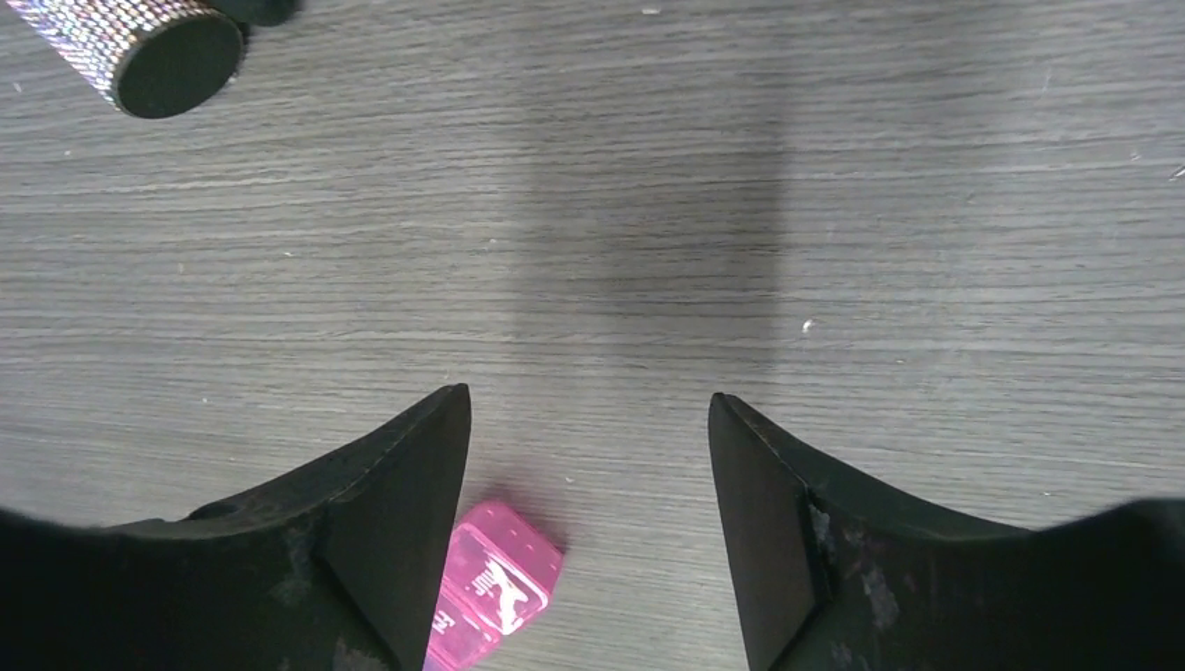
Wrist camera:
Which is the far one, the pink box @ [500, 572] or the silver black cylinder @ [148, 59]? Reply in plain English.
Measured from the camera, the farther of the pink box @ [500, 572] and the silver black cylinder @ [148, 59] is the pink box.
